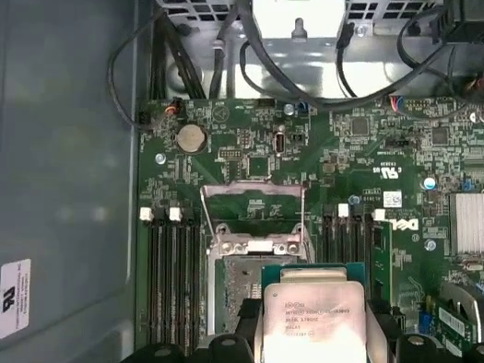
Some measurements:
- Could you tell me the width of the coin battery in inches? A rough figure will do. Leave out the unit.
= 1
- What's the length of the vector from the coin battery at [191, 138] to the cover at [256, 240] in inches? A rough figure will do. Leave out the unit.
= 3
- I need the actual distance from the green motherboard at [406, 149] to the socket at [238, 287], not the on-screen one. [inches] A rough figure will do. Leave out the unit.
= 6
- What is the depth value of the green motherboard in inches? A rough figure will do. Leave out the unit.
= 10
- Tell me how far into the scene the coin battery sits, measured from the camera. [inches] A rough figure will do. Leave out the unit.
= 10
